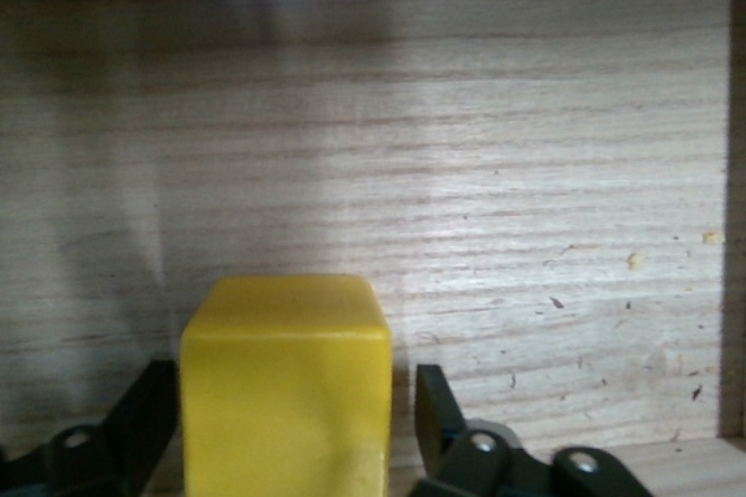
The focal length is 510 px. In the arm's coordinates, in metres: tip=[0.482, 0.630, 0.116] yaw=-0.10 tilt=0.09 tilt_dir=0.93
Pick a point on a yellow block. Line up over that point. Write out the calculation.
Yellow block: at (284, 368)
Where the gripper would land: (299, 384)
Error right in the picture: about -0.002 m
Error up in the picture: about 0.024 m
Picture right, in the arm's axes = (cos(yaw), sin(yaw)) = (cos(-0.10), sin(-0.10)) = (0.995, -0.100)
Picture up, in the arm's axes = (-sin(yaw), cos(yaw)) = (0.100, 0.995)
Move = error right * picture right + error up * picture up = -0.002 * (0.995, -0.100) + 0.024 * (0.100, 0.995) = (0.000, 0.024) m
New position = tip + move = (0.482, 0.630) + (0.000, 0.024) = (0.482, 0.654) m
Length of the move = sqrt(0.000^2 + 0.024^2) = 0.024 m
Lined up before moving (within 0.02 m)? 0.024 >= 0.02, so no
